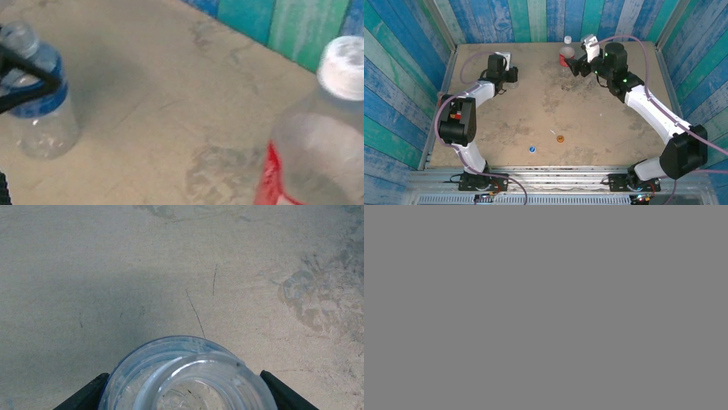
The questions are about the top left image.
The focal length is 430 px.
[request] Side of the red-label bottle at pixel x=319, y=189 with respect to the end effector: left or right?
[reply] right
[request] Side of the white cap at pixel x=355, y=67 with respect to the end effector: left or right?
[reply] right
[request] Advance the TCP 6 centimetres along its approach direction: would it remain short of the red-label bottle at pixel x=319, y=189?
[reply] yes
